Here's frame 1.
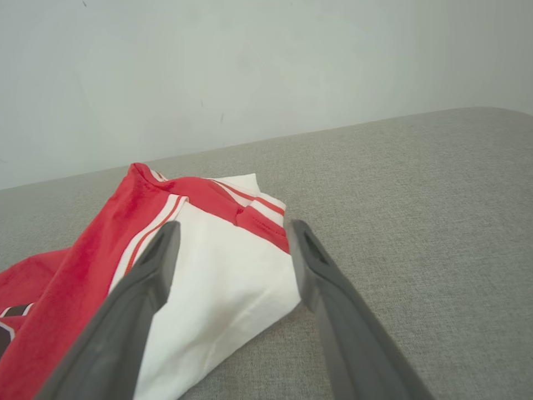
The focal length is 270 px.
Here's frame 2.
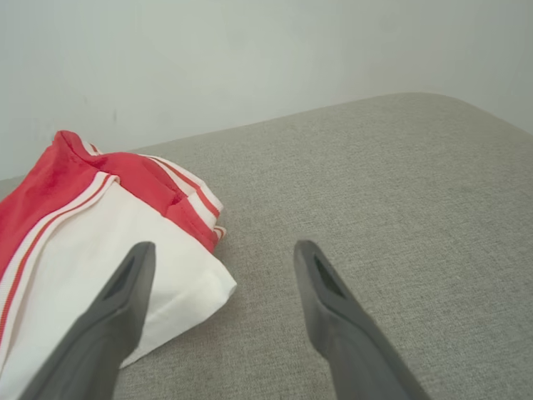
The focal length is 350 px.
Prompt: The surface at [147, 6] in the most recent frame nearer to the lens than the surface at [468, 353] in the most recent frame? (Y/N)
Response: N

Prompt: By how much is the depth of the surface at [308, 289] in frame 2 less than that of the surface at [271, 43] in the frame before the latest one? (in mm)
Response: 370 millimetres

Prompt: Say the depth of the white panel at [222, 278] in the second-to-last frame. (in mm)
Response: ~156 millimetres

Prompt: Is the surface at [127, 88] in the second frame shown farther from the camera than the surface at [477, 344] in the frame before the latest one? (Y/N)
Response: Y

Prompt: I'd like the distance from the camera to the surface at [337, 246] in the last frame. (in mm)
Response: ~220 millimetres

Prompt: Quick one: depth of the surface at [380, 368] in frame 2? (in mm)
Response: ~68 millimetres

